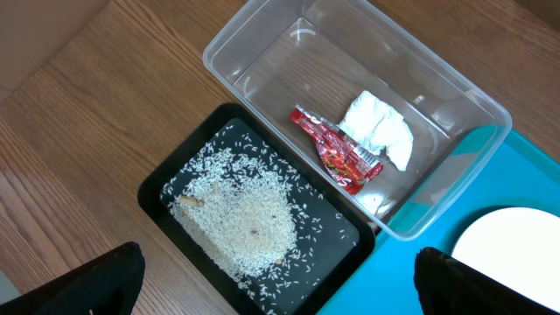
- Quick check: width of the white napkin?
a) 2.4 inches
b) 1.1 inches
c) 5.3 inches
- a
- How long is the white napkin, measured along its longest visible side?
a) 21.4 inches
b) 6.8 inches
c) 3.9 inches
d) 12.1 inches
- c
